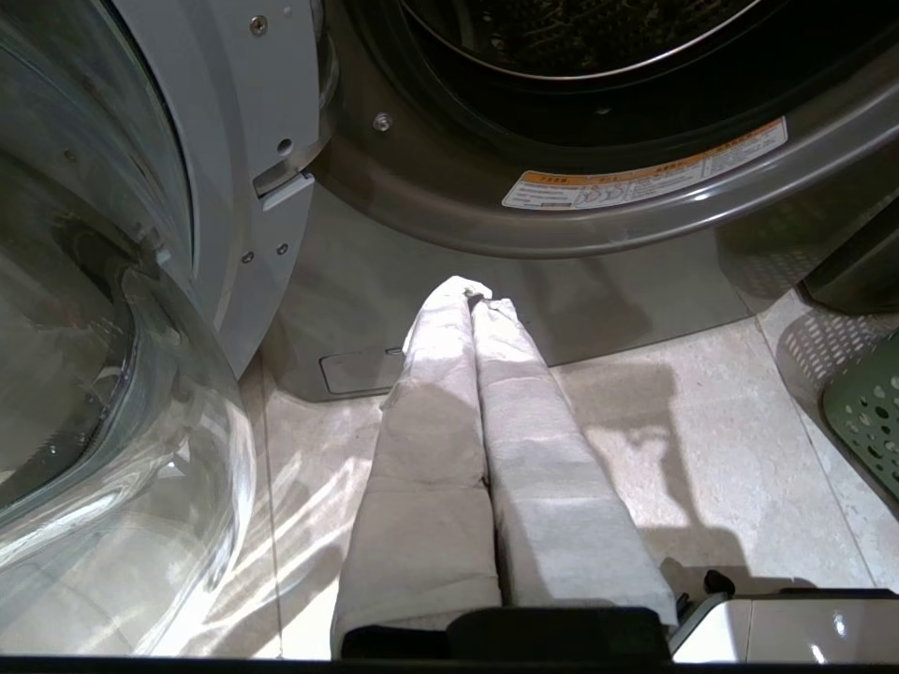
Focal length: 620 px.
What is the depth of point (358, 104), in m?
0.390
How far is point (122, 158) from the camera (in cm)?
24.8
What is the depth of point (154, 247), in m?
0.278
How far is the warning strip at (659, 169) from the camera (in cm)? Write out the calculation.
Actual span ~ 24.4 cm
Edge pixels: (502, 203), (784, 143)
Span in pixels = sqrt((784 - 502)**2 + (203 - 143)**2) = 288 px
Distance = focal length * actual span / span in pixels = 620 * 24.4 / 288 = 52.5 cm
